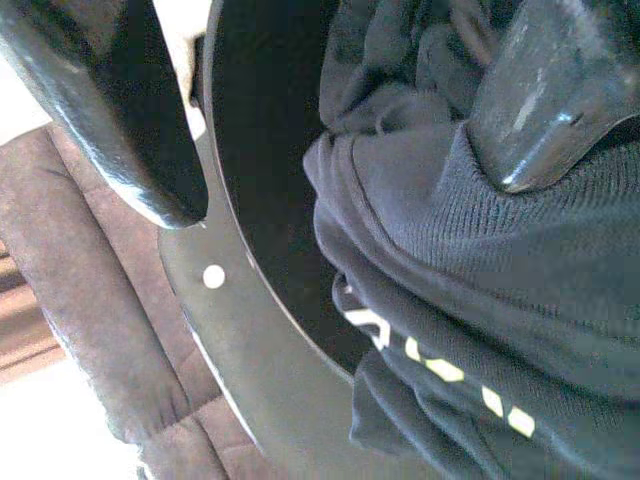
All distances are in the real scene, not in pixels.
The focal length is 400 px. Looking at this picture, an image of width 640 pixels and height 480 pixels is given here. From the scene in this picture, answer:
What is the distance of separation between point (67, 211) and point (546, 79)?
1.138m

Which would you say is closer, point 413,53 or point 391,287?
point 391,287

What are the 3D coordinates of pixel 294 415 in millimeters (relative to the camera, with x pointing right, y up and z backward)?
(-21, -150, -345)

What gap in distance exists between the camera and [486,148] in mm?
77

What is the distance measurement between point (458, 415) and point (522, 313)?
0.072 metres

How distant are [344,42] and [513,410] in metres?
0.235

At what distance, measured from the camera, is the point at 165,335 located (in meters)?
0.943

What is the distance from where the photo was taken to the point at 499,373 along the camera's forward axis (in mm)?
122

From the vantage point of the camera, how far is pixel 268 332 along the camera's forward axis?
36.2 centimetres

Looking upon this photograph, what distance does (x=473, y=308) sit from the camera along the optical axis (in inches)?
4.22

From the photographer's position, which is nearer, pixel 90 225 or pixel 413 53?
pixel 413 53

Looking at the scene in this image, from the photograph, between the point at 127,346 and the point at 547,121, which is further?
the point at 127,346

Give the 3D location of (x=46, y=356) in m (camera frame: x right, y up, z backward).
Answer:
(-0.759, -0.314, -1.097)

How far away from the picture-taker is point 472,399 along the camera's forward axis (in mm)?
139

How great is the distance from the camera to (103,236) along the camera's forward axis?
0.986 meters

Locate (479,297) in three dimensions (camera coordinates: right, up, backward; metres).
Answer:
(0.042, -0.014, -0.102)

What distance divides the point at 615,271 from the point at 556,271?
11 millimetres

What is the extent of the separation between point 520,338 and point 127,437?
1040 mm

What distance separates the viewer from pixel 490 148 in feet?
0.250

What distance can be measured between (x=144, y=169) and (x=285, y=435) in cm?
33.0

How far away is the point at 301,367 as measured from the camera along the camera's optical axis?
34.9cm

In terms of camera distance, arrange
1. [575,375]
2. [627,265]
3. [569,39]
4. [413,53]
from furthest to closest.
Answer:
[413,53] → [575,375] → [627,265] → [569,39]

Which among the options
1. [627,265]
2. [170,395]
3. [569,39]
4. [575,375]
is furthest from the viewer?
[170,395]
